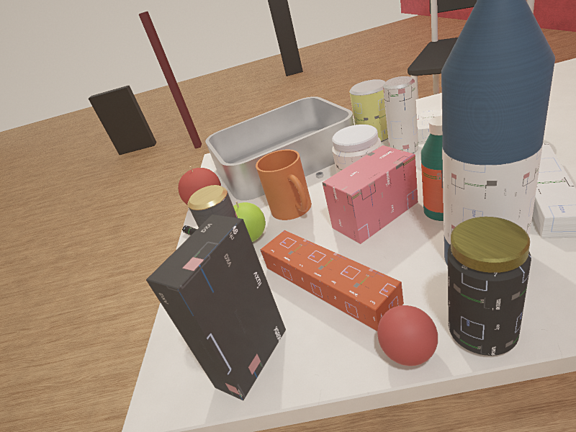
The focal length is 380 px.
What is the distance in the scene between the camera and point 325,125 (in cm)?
87.7

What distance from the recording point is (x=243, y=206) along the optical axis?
581mm

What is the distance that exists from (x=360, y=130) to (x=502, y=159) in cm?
30.0

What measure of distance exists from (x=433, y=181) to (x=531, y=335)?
216mm

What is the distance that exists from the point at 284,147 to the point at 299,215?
0.14 metres

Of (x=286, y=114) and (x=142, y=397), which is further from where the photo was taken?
(x=286, y=114)

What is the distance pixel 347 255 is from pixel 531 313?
220 millimetres

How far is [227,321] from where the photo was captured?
350 mm

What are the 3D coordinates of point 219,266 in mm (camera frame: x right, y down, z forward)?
(-61, 45, 332)

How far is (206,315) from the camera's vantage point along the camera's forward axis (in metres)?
0.32

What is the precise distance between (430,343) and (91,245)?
2.00m

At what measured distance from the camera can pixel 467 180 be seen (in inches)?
14.43

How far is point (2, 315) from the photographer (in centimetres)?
166.3

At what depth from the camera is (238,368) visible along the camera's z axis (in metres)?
0.37

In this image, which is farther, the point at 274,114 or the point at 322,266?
the point at 274,114

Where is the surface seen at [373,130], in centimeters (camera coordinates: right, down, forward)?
(13.7, -13.7, 60.3)

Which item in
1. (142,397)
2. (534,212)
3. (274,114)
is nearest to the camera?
(142,397)

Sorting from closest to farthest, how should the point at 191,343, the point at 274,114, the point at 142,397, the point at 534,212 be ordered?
the point at 191,343 < the point at 142,397 < the point at 534,212 < the point at 274,114

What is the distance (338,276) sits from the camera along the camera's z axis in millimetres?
443

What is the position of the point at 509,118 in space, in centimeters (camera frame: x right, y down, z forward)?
(18.6, -8.2, 31.7)

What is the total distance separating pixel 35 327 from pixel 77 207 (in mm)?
1052

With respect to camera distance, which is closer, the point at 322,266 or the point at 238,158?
the point at 322,266

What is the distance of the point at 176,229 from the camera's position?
1890 millimetres
